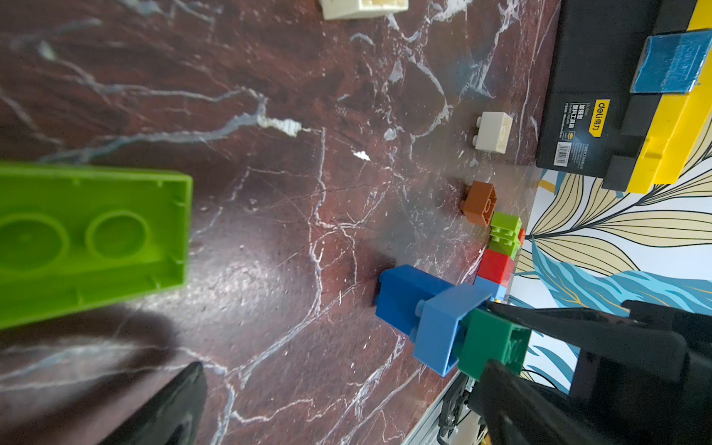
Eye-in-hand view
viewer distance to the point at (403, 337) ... 0.260 m
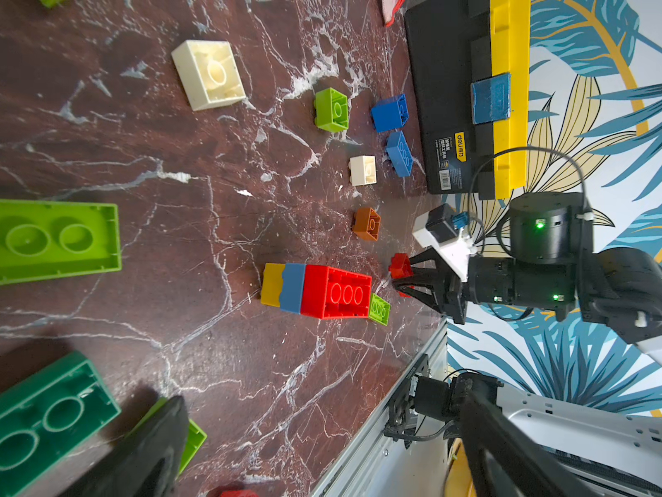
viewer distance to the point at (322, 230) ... 0.307 m
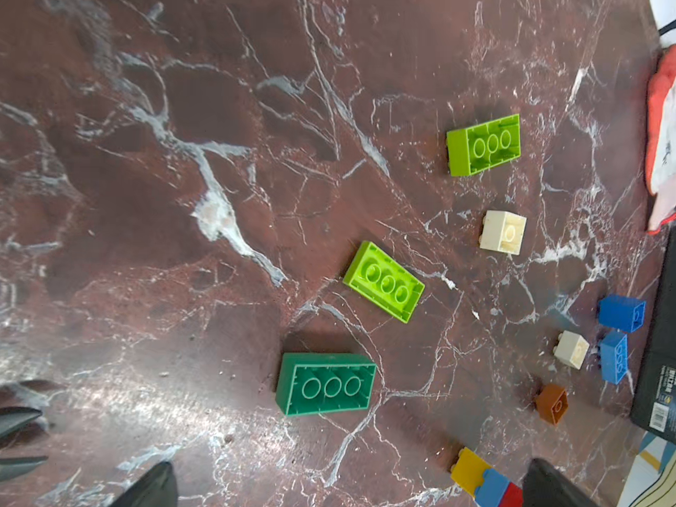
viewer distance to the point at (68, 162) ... 0.166 m
